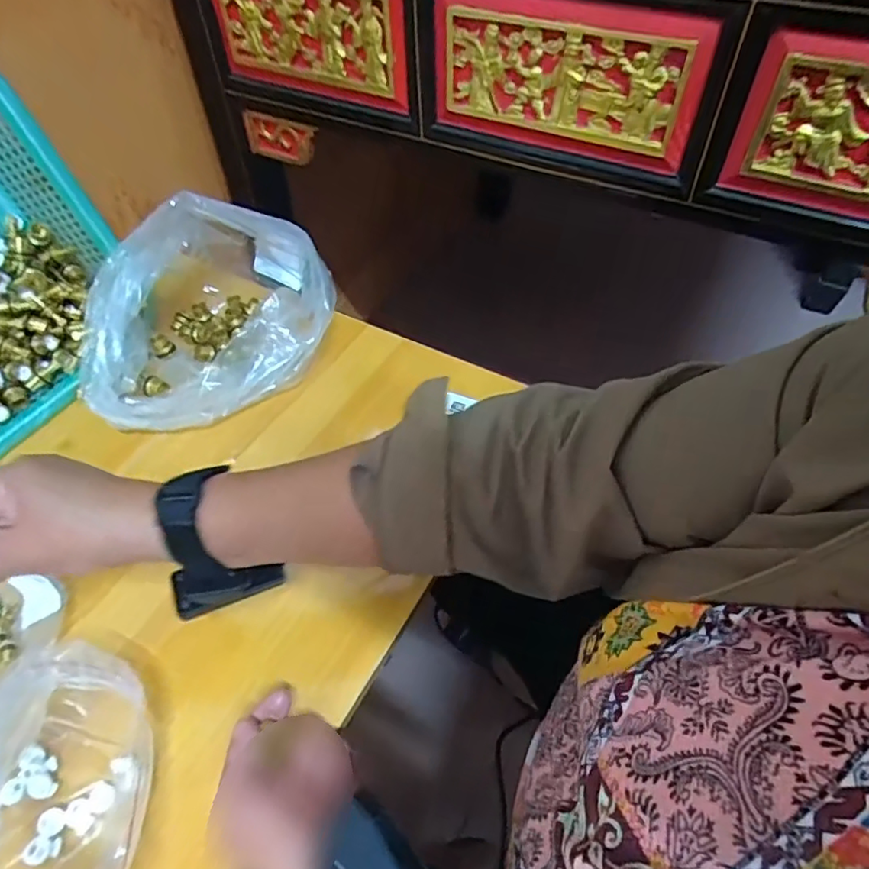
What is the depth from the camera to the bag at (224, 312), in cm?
57.1
